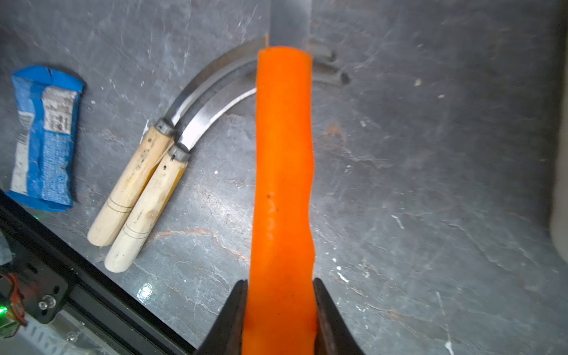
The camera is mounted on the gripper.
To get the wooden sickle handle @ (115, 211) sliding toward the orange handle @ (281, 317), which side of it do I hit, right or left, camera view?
left
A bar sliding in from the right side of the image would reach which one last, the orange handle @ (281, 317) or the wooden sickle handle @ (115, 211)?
the wooden sickle handle
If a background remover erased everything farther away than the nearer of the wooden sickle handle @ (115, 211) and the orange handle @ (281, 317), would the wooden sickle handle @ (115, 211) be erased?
yes
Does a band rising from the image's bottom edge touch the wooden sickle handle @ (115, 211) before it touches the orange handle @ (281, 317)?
no
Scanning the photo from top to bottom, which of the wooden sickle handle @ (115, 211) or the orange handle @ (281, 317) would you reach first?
the wooden sickle handle
